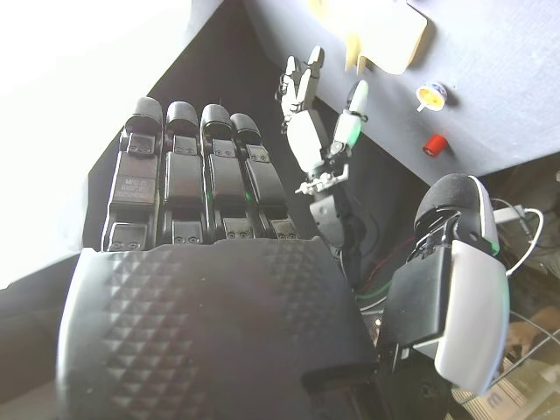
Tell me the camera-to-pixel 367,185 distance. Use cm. It's roughly 83.4 centimetres from the lens.
